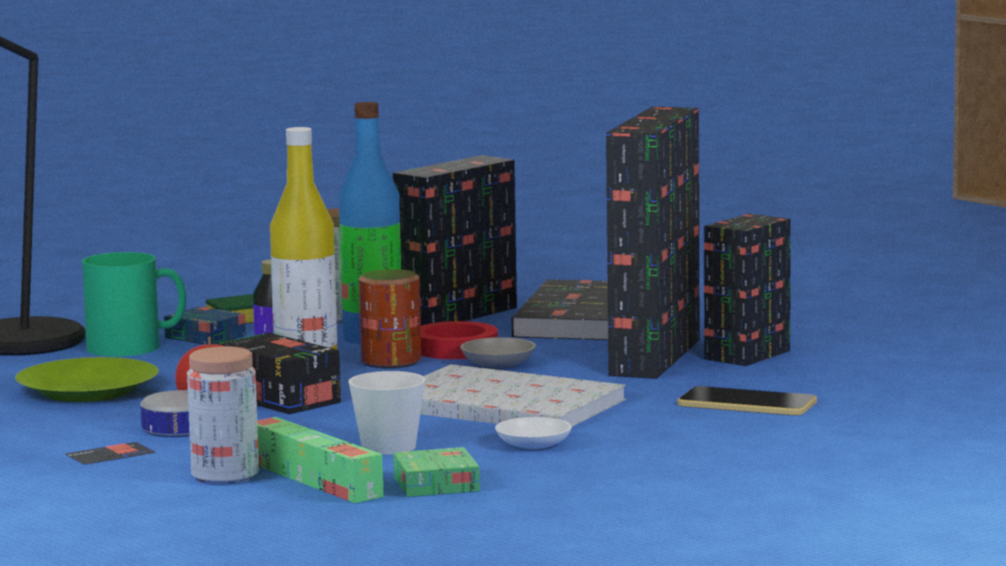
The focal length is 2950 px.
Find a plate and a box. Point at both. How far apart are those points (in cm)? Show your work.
Plate: at (86, 378), depth: about 355.7 cm
Box: at (652, 240), depth: about 348.7 cm
Gap in the image plane: about 69.8 cm
Depth gap = 355.7 - 348.7 = 7.0 cm
Straight-line distance = sqrt(gap in the image plane^2 + depth gap^2) = sqrt(69.8^2 + 7.0^2) = 70.2 cm
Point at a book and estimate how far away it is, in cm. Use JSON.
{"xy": [514, 395], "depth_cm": 338.4}
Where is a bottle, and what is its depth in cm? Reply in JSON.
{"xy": [366, 217], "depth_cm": 369.0}
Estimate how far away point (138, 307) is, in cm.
368.1
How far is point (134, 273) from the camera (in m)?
3.669
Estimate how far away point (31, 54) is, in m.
3.732
